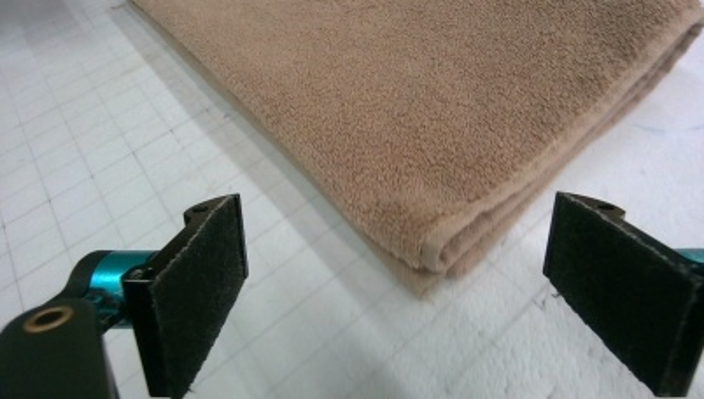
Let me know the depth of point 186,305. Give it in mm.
73 millimeters, roughly.
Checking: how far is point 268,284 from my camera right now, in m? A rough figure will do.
Point 268,284 sits about 0.16 meters away.
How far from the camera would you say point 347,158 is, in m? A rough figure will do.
0.16 meters from the camera.
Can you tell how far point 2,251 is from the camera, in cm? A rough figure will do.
Estimated at 19 centimeters.
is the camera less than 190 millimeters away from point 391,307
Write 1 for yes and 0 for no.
1
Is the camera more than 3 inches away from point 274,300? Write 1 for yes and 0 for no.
1
